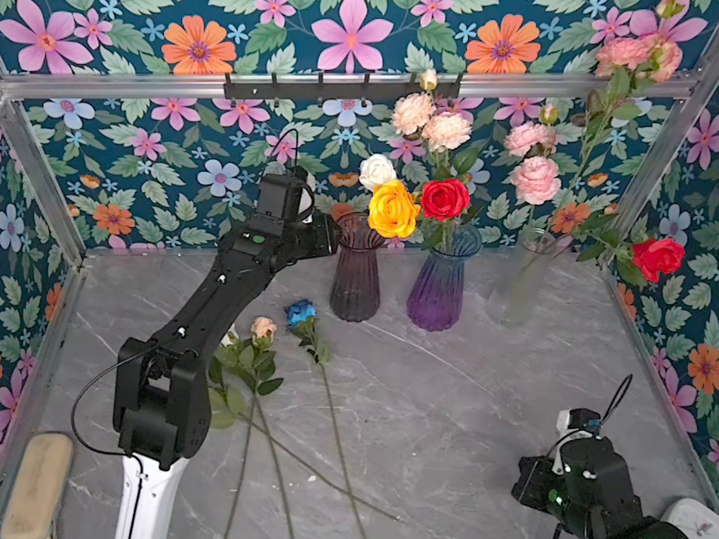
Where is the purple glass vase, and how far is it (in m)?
(436, 297), 1.020 m
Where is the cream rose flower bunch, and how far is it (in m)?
(420, 114), 0.880 m
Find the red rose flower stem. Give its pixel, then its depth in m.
(643, 263), 0.715 m
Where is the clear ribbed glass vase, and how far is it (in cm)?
(526, 283), 102.7 cm
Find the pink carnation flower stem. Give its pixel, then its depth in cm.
(536, 174), 87.4 cm
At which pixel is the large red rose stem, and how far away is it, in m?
(445, 200), 0.694 m
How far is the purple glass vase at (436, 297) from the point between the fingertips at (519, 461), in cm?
32.5
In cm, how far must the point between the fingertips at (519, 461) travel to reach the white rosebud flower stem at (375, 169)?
48.0
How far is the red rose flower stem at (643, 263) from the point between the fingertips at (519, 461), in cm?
33.2
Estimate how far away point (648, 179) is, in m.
1.08
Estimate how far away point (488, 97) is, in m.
0.99
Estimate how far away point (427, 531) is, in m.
0.85
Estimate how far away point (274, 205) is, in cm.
75.7
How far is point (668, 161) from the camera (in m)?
1.05
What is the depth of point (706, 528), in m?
0.82
